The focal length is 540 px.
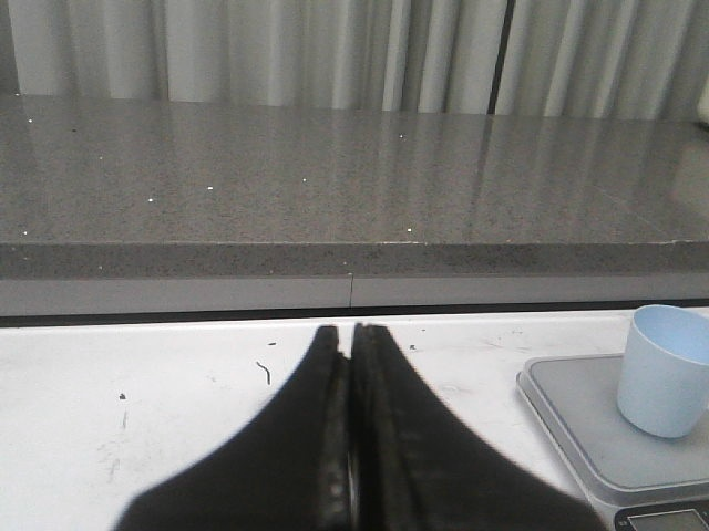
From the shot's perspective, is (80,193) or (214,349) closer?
(214,349)

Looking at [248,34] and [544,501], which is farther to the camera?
[248,34]

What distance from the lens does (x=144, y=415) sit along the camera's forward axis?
0.464 meters

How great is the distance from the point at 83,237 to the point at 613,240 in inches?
22.44

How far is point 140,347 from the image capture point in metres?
0.544

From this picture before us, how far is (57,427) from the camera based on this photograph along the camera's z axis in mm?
445

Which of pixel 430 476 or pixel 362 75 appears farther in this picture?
pixel 362 75

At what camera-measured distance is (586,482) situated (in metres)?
0.399

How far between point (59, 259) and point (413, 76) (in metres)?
0.853

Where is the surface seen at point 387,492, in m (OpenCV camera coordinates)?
(0.004, 0.031, 0.068)

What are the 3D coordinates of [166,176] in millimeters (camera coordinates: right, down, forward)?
(-248, -85, 717)

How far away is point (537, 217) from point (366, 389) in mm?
616

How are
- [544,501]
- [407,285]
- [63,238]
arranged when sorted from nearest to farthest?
[544,501]
[63,238]
[407,285]

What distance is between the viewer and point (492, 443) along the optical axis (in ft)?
1.511

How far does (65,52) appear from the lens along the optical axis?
1070 millimetres

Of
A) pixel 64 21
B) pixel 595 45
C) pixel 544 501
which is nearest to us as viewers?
pixel 544 501

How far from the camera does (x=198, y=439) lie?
44.4cm

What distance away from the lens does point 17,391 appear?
0.480 meters

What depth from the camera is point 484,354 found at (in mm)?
570

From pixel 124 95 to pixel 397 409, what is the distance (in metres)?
1.166

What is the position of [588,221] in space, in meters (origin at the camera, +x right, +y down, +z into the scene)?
(0.286, -0.024, 0.670)

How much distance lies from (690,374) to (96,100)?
1075 mm

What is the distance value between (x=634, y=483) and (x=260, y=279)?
1.249 feet
